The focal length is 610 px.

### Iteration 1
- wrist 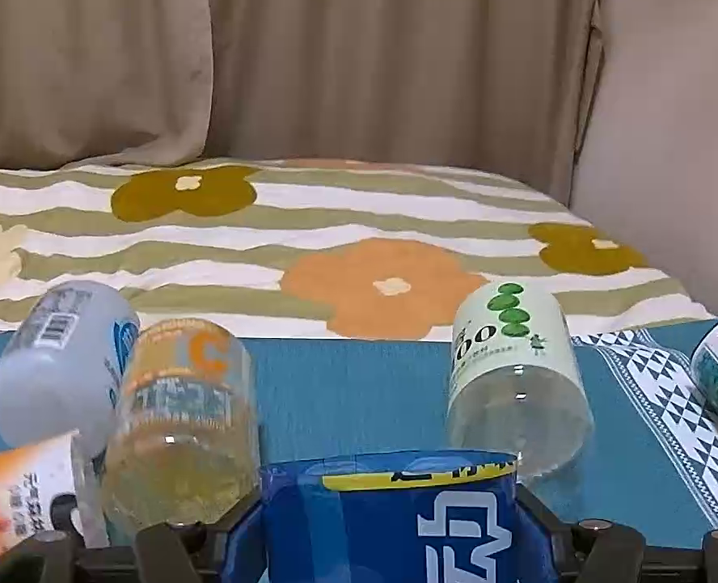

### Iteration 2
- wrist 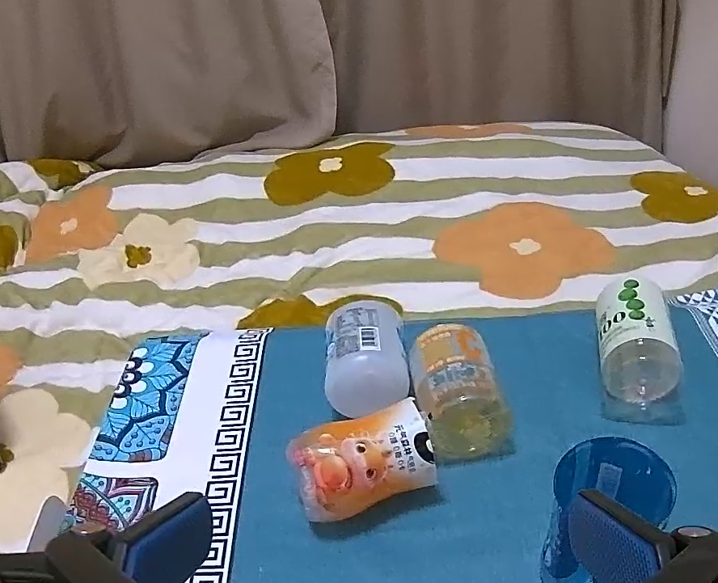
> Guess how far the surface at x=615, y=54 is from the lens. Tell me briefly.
About 137.8 centimeters.
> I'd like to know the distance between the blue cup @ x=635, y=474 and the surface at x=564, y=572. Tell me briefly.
Best guess: 7.0 centimeters.
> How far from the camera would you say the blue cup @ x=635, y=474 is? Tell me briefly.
Maybe 28.0 centimeters.
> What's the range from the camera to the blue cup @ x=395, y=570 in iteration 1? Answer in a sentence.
The depth is 11.3 centimeters.
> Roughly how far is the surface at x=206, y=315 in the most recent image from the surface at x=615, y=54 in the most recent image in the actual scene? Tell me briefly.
Best guess: 119.9 centimeters.
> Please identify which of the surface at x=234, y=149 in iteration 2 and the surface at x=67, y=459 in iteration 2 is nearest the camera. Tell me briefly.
Going with the surface at x=67, y=459 in iteration 2.
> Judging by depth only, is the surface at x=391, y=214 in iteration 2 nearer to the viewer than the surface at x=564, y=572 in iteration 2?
no
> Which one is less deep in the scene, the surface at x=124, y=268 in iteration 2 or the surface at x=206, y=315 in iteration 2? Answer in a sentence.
It looks like the surface at x=206, y=315 in iteration 2 is nearer.
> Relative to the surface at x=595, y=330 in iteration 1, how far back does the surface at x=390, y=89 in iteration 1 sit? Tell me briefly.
Something like 65.2 centimeters.
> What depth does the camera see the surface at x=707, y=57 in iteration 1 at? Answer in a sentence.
Its depth is about 89.0 centimeters.
